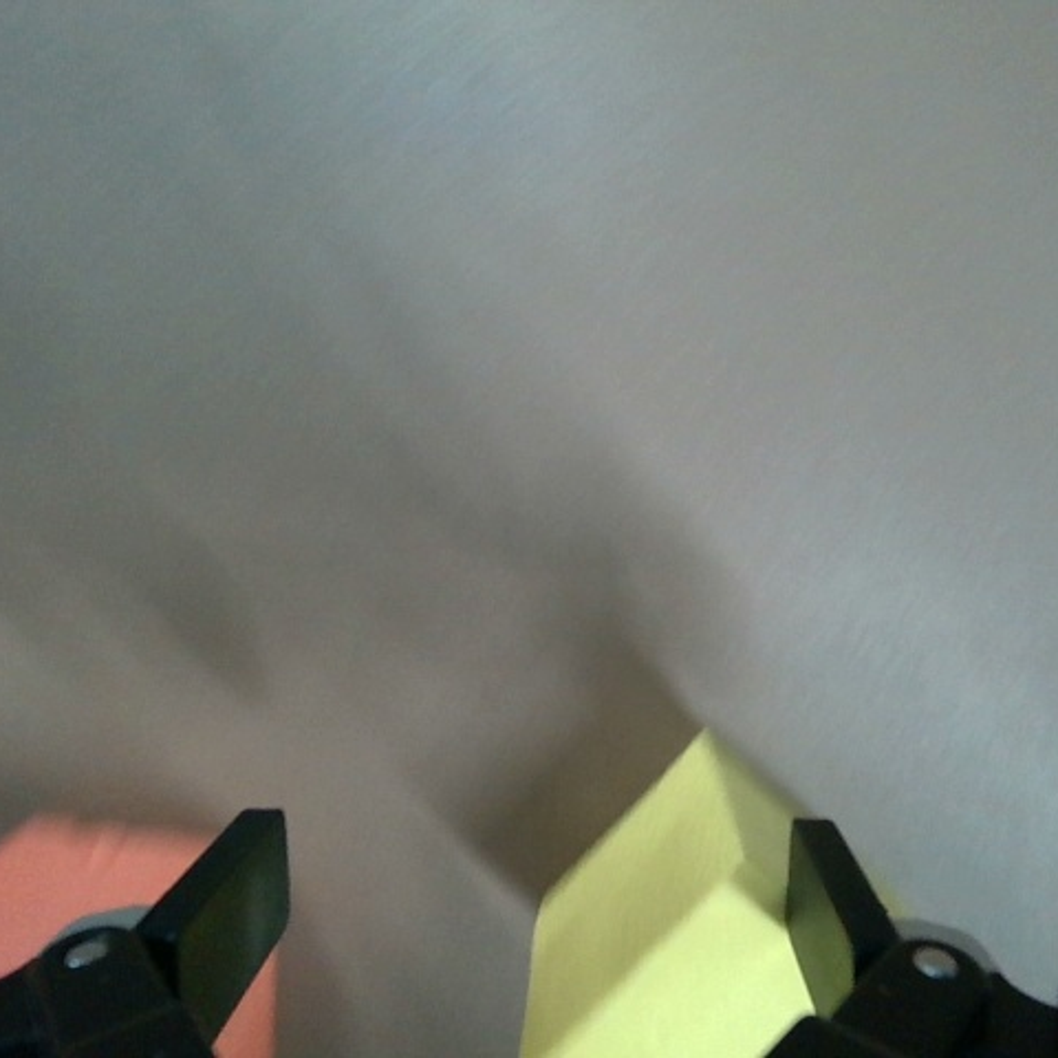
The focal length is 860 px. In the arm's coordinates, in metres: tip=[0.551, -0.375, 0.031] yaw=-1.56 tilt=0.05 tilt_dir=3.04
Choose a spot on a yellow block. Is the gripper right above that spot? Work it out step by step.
Yellow block: at (688, 935)
Going straight down, the gripper lands at: (550, 779)
Error right in the image ~ 0.026 m
Error up in the image ~ -0.001 m
Image right, in the arm's axes = (cos(yaw), sin(yaw)) = (cos(-1.56), sin(-1.56)) = (0.011, -1.000)
Image up, in the arm's axes = (-sin(yaw), cos(yaw)) = (1.000, 0.011)
Move = error right * image right + error up * image up = 0.026 * (0.011, -1.000) + (-0.001) * (1.000, 0.011) = (-0.001, -0.026) m
Target = tip + move = (0.551, -0.375) + (-0.001, -0.026) = (0.550, -0.401) m
Length of the move = sqrt((-0.001)**2 + (-0.026)**2) = 0.026 m
Lined up (within 0.02 m)? 0.026 >= 0.02, so no
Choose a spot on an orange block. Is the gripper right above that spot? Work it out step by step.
Orange block: at (38, 904)
Going straight down, the gripper lands at: (550, 779)
Error right in the image ~ -0.111 m
Error up in the image ~ -0.019 m
Image right, in the arm's axes = (cos(yaw), sin(yaw)) = (cos(-1.56), sin(-1.56)) = (0.011, -1.000)
Image up, in the arm's axes = (-sin(yaw), cos(yaw)) = (1.000, 0.011)
Move = error right * image right + error up * image up = -0.111 * (0.011, -1.000) + (-0.019) * (1.000, 0.011) = (-0.020, 0.111) m
Target = tip + move = (0.551, -0.375) + (-0.020, 0.111) = (0.531, -0.264) m
Length of the move = sqrt((-0.020)**2 + 0.111**2) = 0.113 m
Lined up (within 0.02 m)? 0.113 >= 0.02, so no
